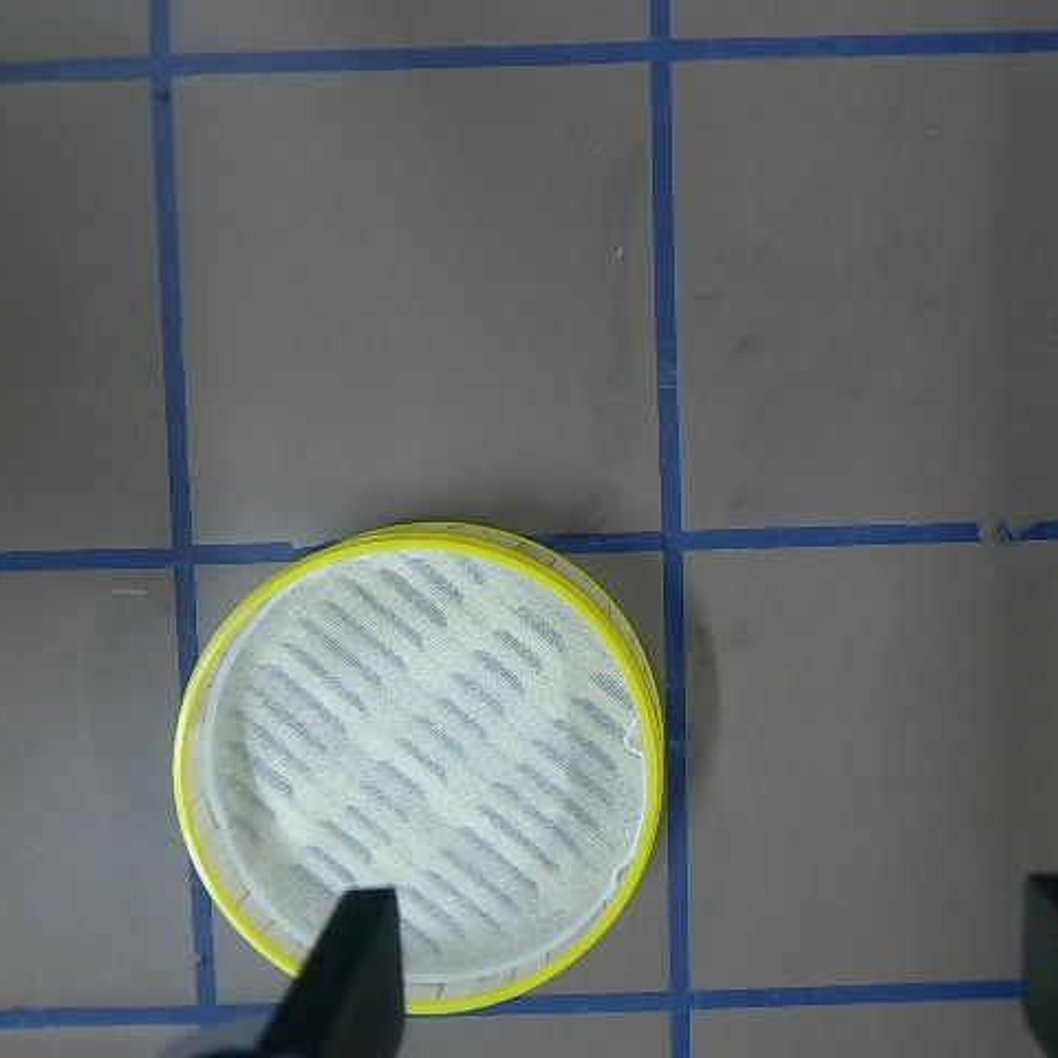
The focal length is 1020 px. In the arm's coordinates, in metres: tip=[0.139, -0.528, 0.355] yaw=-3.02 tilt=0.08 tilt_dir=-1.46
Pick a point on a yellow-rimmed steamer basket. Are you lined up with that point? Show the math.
Yellow-rimmed steamer basket: at (419, 763)
Where the gripper would land: (655, 635)
Offset right in the image ~ -0.116 m
Offset up in the image ~ -0.057 m
Image right, in the arm's axes = (cos(yaw), sin(yaw)) = (cos(-3.02), sin(-3.02)) = (-0.993, -0.121)
Image up, in the arm's axes = (-sin(yaw), cos(yaw)) = (0.121, -0.993)
Move = offset right * image right + offset up * image up = -0.116 * (-0.993, -0.121) + (-0.057) * (0.121, -0.993) = (0.108, 0.071) m
New position = tip + move = (0.139, -0.528) + (0.108, 0.071) = (0.247, -0.457) m
Length of the move = sqrt(0.108**2 + 0.071**2) = 0.129 m
Lined up (within 0.02 m)? 0.129 >= 0.02, so no
